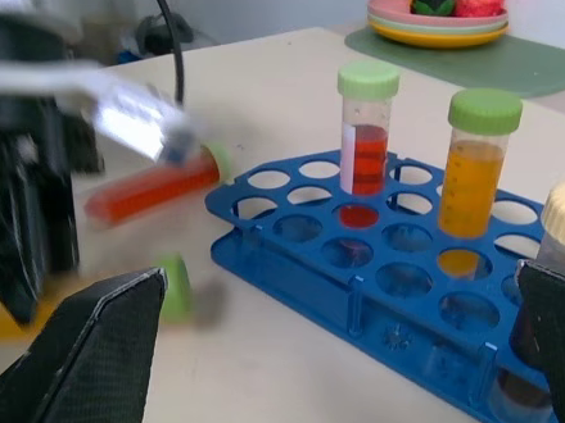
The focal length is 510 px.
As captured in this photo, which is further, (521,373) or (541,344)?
(521,373)

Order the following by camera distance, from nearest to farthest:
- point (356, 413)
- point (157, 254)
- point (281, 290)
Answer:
point (356, 413)
point (281, 290)
point (157, 254)

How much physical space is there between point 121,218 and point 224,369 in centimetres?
16.1

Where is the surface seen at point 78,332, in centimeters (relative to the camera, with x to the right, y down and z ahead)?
(-2.8, 1.7, 6.8)

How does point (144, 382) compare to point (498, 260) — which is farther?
point (498, 260)

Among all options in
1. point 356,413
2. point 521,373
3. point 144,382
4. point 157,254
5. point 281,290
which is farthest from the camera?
point 157,254

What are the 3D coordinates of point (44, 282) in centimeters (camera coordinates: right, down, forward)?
(-10.7, 3.2, 22.7)

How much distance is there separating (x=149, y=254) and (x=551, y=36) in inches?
25.49

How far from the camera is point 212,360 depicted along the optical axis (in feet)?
0.857

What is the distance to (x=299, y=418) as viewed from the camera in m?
0.230

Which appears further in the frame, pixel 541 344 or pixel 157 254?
pixel 157 254

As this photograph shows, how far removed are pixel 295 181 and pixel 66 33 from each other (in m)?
0.154

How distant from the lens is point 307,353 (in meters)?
0.264

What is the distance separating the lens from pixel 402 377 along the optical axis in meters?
0.248

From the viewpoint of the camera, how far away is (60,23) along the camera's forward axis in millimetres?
236

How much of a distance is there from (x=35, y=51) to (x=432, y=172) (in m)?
0.238

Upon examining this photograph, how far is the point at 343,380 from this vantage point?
248 mm

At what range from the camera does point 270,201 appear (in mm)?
347

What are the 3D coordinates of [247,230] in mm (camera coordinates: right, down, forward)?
(-20, 11, 288)

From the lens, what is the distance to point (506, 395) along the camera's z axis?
0.215 metres

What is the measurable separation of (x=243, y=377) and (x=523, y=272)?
0.184 metres

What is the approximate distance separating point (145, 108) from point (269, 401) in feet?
0.478

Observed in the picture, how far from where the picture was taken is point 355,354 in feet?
0.858
